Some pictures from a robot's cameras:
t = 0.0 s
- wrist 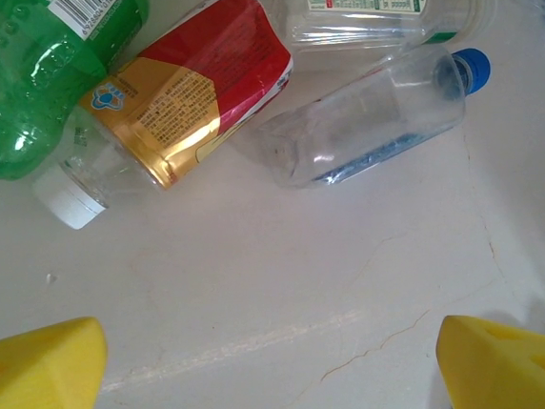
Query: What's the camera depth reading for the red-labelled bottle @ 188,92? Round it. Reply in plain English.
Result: Its depth is about 16 centimetres.
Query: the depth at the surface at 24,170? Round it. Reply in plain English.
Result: That's 16 centimetres.
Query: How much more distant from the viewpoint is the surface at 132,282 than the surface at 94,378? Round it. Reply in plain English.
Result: The gap is 12 centimetres.
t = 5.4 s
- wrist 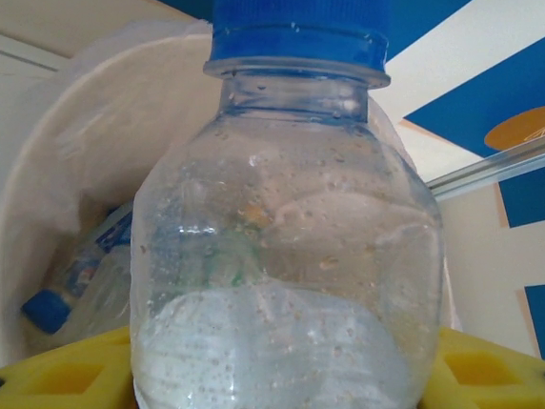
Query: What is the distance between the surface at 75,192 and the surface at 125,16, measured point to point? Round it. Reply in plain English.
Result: 27 centimetres
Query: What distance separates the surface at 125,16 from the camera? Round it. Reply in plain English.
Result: That's 42 centimetres.
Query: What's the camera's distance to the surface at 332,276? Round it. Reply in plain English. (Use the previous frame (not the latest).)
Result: Around 25 centimetres.
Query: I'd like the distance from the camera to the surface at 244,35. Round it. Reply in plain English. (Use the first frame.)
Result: 17 centimetres from the camera.
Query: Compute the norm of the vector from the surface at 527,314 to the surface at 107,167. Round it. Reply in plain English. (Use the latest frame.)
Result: roughly 74 centimetres
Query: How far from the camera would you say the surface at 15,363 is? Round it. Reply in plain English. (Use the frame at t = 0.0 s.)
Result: 7 centimetres or so.
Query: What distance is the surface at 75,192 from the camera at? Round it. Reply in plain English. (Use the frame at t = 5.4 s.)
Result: The depth is 25 centimetres.
